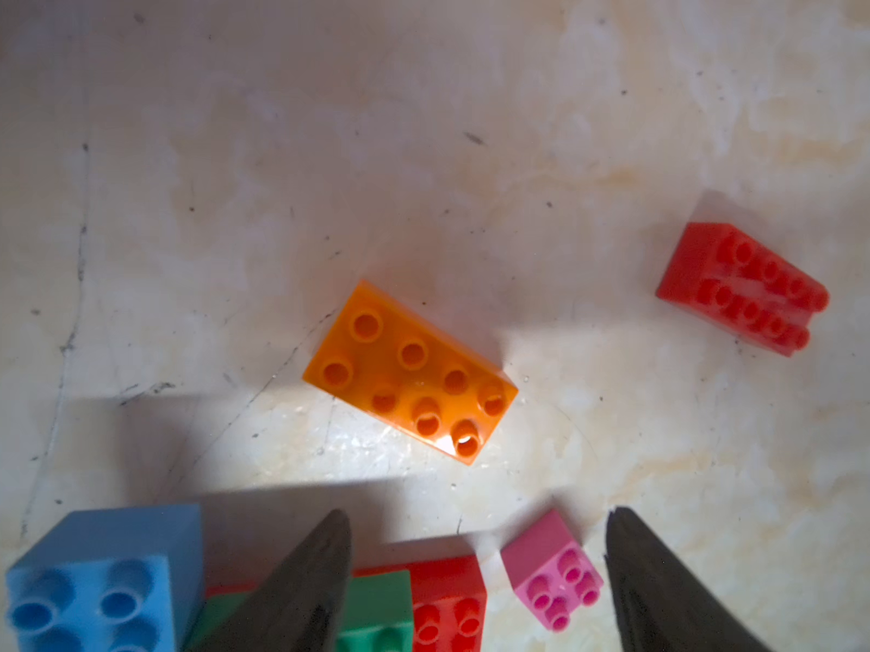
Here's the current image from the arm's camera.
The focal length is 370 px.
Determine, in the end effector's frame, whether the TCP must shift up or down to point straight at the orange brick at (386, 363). Move the gripper up.
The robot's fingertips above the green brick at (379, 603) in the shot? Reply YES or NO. YES.
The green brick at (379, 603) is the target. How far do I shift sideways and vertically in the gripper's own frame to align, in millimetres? Go 33mm left and 46mm down.
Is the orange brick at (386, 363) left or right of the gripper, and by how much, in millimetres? Maybe 28mm left.
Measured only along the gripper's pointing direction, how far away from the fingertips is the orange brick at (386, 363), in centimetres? 3.4cm ahead.
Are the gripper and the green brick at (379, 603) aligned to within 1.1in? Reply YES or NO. NO
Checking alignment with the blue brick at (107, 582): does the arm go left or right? From what I can see, left.
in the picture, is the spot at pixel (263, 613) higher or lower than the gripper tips The spot at pixel (263, 613) is lower in the picture.
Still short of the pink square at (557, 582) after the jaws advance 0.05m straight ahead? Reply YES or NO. NO
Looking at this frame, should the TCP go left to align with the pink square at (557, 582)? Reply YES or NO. NO
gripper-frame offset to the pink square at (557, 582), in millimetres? Shift 34mm right, 73mm down and 29mm forward.
